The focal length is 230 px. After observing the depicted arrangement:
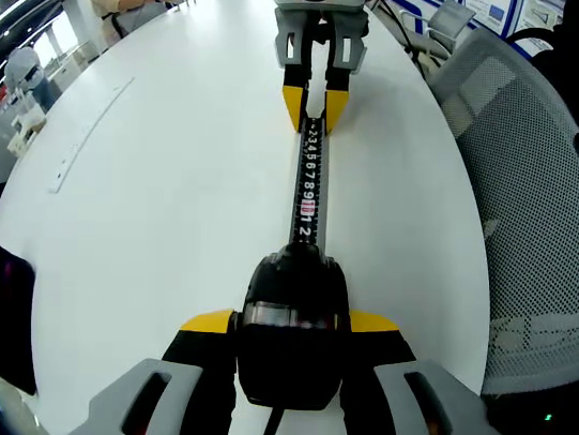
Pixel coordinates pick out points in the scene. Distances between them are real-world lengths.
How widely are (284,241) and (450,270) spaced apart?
15.7 centimetres

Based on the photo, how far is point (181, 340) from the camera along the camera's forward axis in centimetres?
7.8

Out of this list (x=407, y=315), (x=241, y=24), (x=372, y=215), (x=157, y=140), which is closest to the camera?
(x=407, y=315)

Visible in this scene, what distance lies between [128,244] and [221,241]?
4.10 inches

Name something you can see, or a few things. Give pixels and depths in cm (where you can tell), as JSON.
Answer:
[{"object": "blade", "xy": [308, 177], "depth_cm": 20.3}, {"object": "grey mesh chair", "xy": [542, 214]}]

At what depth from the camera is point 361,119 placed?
0.787 feet

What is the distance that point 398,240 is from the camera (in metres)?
0.183

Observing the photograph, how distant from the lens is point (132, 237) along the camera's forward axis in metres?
0.192

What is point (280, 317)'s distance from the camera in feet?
0.246

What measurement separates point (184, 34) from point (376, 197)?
2.193 ft

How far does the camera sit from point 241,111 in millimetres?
253

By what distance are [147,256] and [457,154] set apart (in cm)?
36.1

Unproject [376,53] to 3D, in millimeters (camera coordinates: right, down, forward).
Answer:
(160, -305, 317)

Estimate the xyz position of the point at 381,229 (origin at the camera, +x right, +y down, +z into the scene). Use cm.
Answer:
(8.1, 1.1, 18.8)

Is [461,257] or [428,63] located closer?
[461,257]

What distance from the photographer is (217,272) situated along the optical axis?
0.181 metres

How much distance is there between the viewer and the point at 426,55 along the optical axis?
4.048 ft

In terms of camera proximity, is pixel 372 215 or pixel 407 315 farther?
pixel 372 215
